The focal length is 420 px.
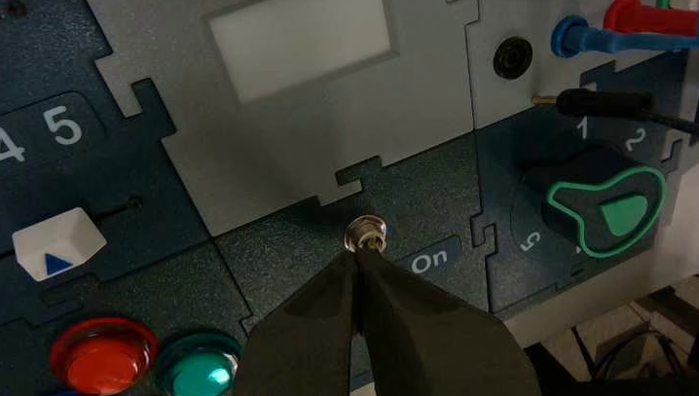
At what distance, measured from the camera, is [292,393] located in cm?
6.9

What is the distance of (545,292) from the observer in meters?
0.215

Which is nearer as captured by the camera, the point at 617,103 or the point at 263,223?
the point at 617,103

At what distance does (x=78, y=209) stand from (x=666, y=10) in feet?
0.618

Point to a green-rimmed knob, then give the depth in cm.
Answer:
(608, 212), 16.9 cm

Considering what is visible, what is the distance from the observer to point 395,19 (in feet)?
0.411

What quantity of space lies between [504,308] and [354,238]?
101mm

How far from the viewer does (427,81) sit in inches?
5.45

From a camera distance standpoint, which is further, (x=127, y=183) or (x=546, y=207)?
(x=546, y=207)

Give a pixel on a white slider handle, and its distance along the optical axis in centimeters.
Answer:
[58,245], 10.5 centimeters

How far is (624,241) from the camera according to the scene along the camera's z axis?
0.183m

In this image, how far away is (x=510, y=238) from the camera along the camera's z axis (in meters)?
0.188

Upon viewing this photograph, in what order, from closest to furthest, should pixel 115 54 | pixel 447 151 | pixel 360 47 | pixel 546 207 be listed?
pixel 115 54, pixel 360 47, pixel 447 151, pixel 546 207

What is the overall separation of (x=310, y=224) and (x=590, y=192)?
105mm

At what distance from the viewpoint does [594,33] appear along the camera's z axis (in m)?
0.137

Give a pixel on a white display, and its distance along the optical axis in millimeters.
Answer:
(301, 30), 117 millimeters

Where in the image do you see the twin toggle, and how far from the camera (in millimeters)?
(366,235), 152 millimeters

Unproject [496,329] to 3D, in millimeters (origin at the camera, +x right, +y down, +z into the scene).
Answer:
(28, 25, 81)

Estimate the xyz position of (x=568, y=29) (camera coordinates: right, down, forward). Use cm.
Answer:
(7.4, -5.8, 14.6)

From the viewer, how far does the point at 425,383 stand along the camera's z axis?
7.2 cm

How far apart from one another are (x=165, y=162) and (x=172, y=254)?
32 mm
